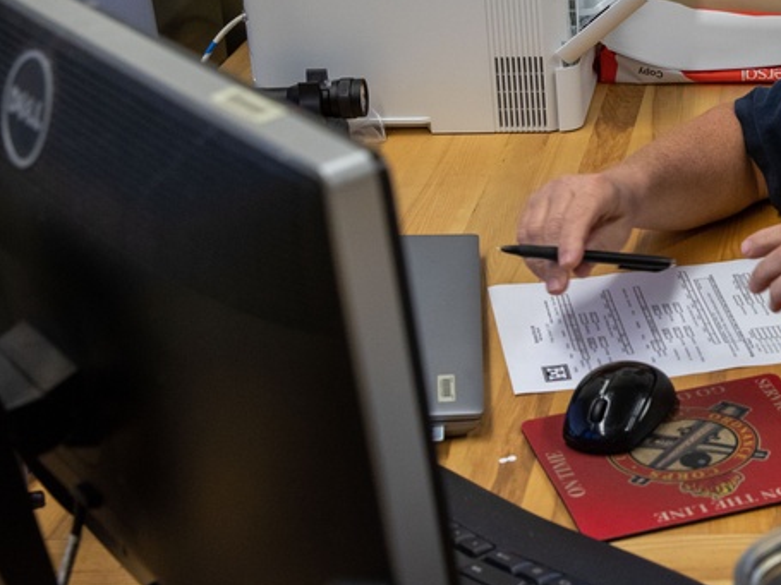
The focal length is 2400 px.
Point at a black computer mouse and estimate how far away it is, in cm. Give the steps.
Location: (617, 407)
Opposite edges: (563, 438), (670, 378)
Apparent size = sqrt((670 - 563)**2 + (438 - 378)**2) = 123 px
True size ~ 8.9 cm
Depth = focal length * true size / apparent size = 2400 * 8.9 / 123 = 173.7 cm
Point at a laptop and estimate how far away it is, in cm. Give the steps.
Location: (448, 328)
Opposite edges: (440, 235), (459, 434)
Apparent size = sqrt((459 - 440)**2 + (434 - 235)**2) = 200 px
True size ~ 15.8 cm
Depth = focal length * true size / apparent size = 2400 * 15.8 / 200 = 189.6 cm
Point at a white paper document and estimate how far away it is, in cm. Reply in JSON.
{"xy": [647, 326], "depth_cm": 192.6}
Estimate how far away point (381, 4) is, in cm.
230.6
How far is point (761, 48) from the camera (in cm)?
250.4
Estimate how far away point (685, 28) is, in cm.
249.4
